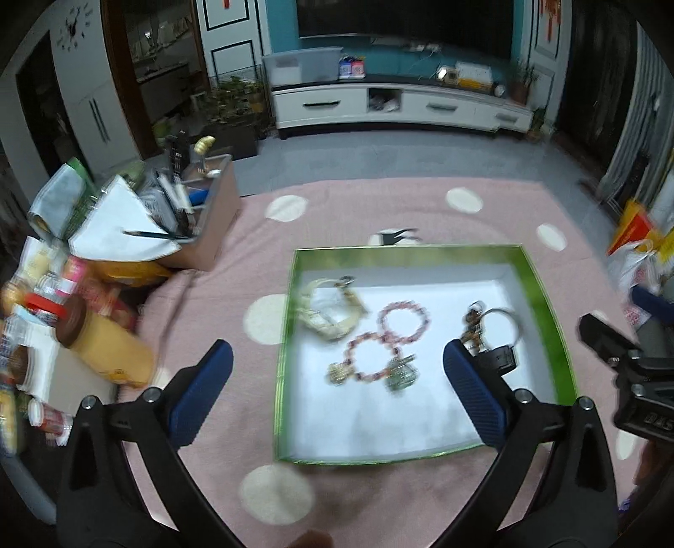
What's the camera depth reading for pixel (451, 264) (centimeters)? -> 28.5
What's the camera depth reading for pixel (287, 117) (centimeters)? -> 147.7
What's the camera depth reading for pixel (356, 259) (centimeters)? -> 27.8
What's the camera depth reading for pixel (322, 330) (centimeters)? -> 24.6
